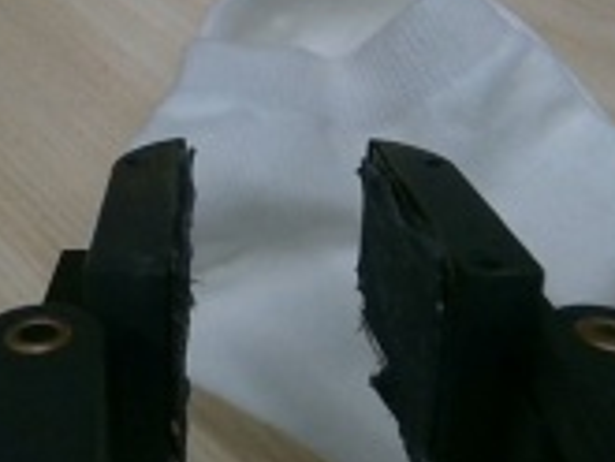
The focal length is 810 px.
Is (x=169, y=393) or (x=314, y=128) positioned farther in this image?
(x=314, y=128)

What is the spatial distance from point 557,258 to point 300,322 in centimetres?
4.5

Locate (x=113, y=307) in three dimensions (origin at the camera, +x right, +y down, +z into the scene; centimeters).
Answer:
(-1.8, 0.7, 7.4)

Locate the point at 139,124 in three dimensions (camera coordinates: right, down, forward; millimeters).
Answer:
(-36, -22, 167)

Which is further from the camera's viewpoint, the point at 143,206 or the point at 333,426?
the point at 333,426

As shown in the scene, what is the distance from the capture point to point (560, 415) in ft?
0.221

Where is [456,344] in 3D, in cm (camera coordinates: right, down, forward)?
(1.3, 1.0, 7.6)

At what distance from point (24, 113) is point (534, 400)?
0.421ft

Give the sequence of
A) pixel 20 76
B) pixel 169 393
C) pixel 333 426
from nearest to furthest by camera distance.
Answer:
pixel 169 393 < pixel 333 426 < pixel 20 76

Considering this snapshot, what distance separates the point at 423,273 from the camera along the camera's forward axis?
8.0cm

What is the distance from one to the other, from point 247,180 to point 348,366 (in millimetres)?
37

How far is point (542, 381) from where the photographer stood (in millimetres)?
72

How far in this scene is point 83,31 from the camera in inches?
6.86

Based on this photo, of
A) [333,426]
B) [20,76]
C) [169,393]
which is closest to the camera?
[169,393]

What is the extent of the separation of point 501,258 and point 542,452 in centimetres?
1.7

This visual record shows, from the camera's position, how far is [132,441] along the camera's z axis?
7.6 centimetres

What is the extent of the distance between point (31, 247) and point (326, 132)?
0.062 metres

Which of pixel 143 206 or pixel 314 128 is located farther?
pixel 314 128

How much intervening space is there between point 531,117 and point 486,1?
2.4 centimetres

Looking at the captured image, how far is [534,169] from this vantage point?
15.0 centimetres

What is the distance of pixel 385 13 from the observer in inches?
6.35

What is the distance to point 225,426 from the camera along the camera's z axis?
5.81 inches

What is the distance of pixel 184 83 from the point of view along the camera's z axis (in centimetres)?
15.0
